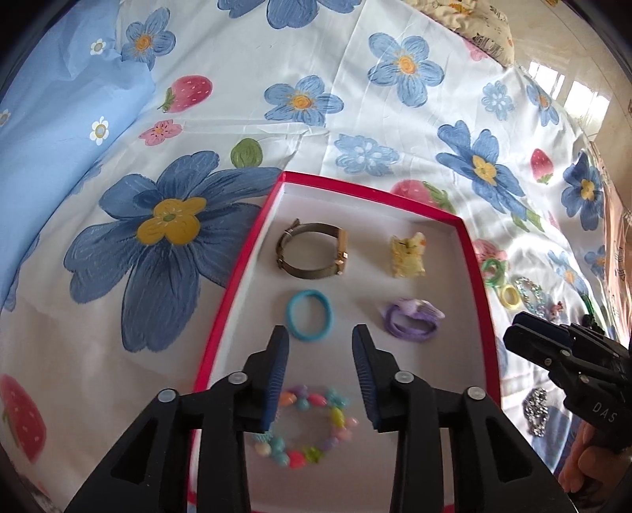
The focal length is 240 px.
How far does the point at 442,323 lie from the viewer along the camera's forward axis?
19.4 centimetres

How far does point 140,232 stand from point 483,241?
0.446 meters

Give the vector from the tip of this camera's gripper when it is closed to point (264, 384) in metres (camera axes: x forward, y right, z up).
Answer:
(-0.056, -0.019, -0.004)

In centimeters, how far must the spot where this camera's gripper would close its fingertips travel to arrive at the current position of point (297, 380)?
4.7

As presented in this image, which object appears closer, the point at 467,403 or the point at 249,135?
the point at 467,403

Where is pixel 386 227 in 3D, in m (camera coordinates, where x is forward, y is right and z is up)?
(0.248, 0.070, 0.045)

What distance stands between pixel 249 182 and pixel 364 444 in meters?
0.285

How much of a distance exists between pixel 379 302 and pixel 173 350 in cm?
17.1

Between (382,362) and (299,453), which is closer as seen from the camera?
(382,362)

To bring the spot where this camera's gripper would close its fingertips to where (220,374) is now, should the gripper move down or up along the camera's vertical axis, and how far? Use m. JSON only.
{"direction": "down", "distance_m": 0.034}

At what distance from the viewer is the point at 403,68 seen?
13.15 inches

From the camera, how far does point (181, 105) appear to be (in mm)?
341

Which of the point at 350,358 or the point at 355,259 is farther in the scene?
the point at 355,259

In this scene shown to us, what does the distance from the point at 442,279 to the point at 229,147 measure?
1.115 ft

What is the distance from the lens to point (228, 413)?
0.060 meters

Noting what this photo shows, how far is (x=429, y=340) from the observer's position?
0.184 metres

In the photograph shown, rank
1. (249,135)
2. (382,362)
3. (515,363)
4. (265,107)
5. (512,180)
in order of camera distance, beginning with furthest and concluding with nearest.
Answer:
(512,180) → (265,107) → (249,135) → (515,363) → (382,362)

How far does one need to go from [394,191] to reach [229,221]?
23.7 centimetres

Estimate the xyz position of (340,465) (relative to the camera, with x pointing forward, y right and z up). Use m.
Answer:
(0.121, 0.013, -0.127)

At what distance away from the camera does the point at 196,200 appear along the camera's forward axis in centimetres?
24.1

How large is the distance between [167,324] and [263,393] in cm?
14.0

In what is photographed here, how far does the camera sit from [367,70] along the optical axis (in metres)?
0.341

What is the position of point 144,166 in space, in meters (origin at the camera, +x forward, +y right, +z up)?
(0.266, -0.259, 0.153)

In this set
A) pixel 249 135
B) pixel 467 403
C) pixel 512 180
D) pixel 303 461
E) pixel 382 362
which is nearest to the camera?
pixel 467 403

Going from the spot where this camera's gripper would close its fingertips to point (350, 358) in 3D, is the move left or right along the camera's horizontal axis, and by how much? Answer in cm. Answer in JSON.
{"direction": "right", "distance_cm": 2.2}

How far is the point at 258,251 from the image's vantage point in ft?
0.661

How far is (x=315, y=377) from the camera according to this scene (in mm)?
155
